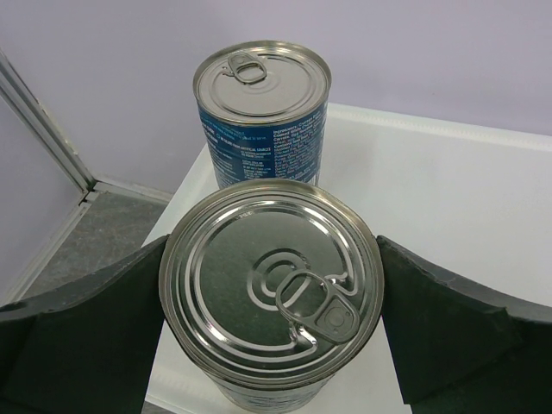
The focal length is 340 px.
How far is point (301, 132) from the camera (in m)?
0.20
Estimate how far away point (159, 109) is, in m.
0.50
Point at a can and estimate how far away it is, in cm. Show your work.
Location: (261, 90)
Edge pixels: (199, 115), (326, 111)
Size in pixels = √((326 - 199)² + (115 - 111)²) = 127 px
True size ≈ 7.8 cm
Depth = focal length · true size / size in pixels = 340 · 7.8 / 127 = 20.9 cm
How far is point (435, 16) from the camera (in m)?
0.30
